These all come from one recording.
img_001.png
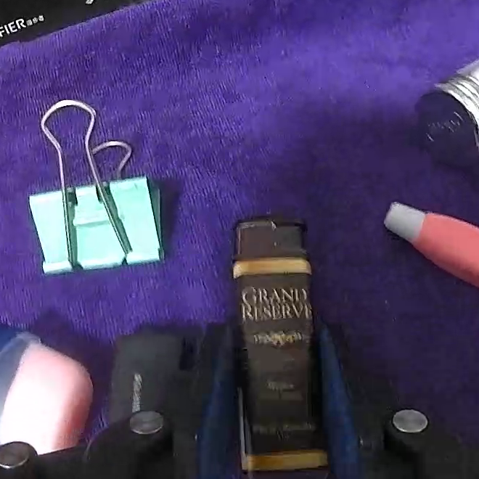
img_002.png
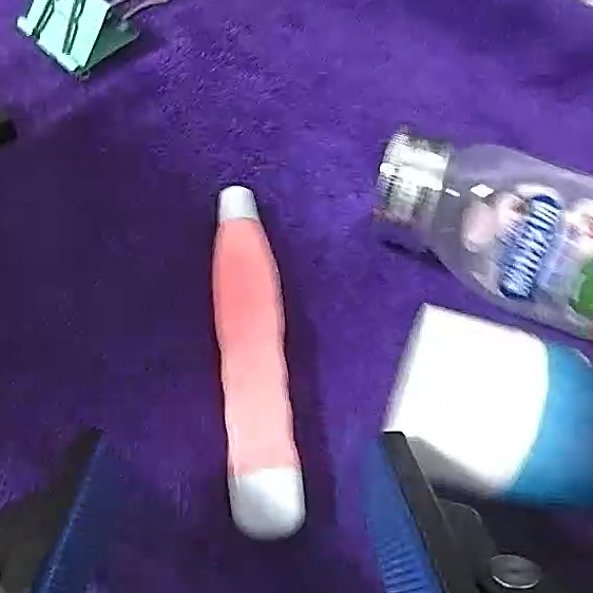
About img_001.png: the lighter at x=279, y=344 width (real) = 2.1 centimetres
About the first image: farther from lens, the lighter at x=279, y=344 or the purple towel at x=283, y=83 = the purple towel
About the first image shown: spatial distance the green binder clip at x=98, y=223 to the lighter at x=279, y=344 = 6.7 centimetres
